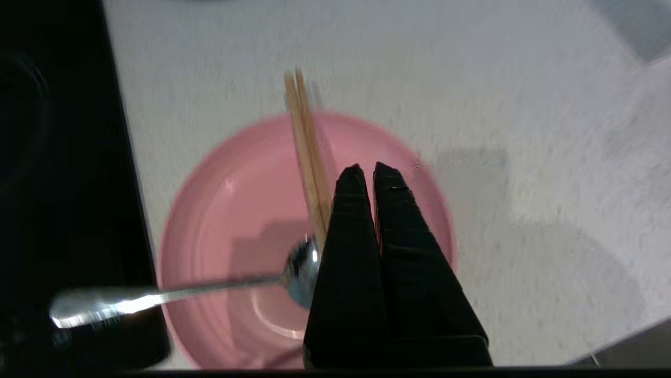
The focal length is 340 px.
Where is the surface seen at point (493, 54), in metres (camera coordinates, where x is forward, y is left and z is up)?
(0.316, -0.147, 0.129)

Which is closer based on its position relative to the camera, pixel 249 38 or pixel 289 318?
pixel 289 318

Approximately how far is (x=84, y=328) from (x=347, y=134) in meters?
0.247

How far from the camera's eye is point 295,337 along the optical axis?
0.242 metres

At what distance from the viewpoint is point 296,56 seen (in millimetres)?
329

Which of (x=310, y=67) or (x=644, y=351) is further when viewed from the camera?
(x=310, y=67)

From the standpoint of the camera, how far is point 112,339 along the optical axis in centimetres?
24.5

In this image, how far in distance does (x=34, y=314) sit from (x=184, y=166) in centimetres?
15.4

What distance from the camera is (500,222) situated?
0.262 m

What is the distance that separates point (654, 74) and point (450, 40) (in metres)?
0.178

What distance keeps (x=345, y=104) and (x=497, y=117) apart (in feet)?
0.435

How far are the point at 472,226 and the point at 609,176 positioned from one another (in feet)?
0.393

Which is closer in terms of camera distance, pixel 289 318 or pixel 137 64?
pixel 289 318

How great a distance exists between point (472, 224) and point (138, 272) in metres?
0.260

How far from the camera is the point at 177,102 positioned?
319mm

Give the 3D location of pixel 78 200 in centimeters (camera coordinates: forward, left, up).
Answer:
(28.4, 21.6, -0.6)

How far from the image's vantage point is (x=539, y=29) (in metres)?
0.322

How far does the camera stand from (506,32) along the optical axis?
0.324 m

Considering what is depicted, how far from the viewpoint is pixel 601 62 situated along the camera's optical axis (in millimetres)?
306

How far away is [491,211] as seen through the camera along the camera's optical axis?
0.265 metres

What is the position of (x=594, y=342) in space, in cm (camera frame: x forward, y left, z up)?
(22.9, -17.6, -10.1)
